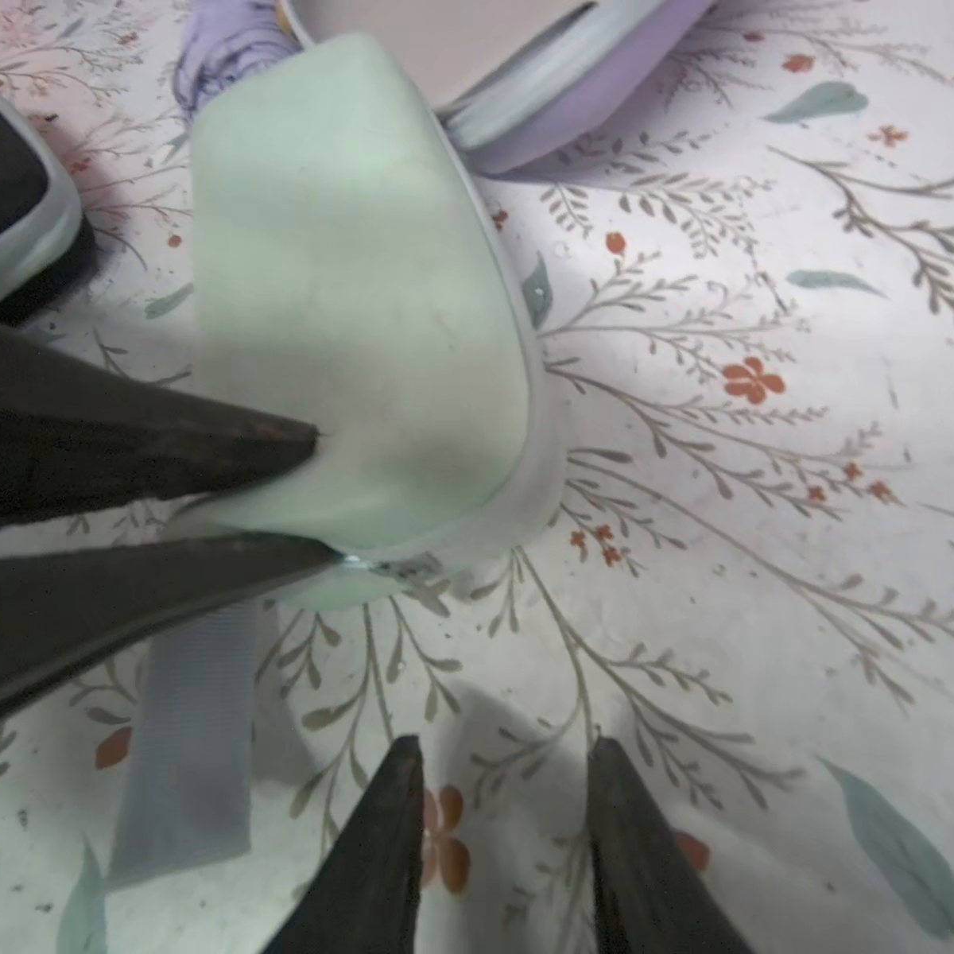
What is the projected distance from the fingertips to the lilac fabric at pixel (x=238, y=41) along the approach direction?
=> 0.173 meters
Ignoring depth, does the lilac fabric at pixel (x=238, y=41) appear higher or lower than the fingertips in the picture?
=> higher
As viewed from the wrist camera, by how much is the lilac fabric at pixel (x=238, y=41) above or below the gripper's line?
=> up by 0.130 meters
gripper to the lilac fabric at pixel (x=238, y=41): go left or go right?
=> left
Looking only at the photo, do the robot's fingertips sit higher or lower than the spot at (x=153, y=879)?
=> higher
